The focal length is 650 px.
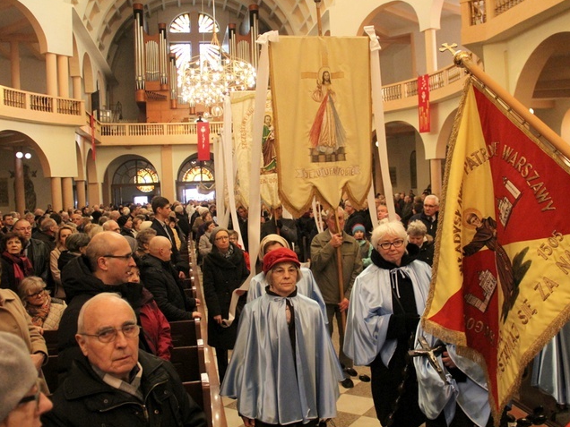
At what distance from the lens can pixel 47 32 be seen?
66.8ft

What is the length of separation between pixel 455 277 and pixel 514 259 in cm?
30

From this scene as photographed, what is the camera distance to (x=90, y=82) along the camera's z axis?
27096 millimetres

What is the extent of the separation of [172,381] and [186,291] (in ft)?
15.3

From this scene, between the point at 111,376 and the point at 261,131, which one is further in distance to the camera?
the point at 261,131

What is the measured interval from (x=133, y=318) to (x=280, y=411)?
1.60 meters

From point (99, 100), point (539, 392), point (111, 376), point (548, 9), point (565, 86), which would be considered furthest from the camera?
point (99, 100)

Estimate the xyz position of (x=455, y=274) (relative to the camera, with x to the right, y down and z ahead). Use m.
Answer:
(0.78, 0.28, 2.93)

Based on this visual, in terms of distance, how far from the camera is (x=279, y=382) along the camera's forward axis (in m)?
3.83

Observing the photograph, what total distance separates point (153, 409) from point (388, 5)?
20099mm

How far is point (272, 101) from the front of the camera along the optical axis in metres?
5.48

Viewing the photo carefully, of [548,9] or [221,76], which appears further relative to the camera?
[221,76]

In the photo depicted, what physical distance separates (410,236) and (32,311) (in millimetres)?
3237

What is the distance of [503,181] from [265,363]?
181 centimetres

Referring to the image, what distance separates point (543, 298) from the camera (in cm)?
256

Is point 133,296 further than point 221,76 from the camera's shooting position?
No

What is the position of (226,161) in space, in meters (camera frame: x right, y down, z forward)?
(-0.86, -0.77, 9.51)

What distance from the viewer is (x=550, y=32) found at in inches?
403

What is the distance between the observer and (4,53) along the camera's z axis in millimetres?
24336

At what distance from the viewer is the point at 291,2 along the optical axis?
28.8 meters

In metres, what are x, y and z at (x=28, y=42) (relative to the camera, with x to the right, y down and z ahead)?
(-9.23, -6.16, 23.40)

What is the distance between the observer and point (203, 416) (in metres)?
2.57

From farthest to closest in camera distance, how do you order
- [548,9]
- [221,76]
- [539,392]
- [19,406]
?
[221,76] > [548,9] > [539,392] > [19,406]
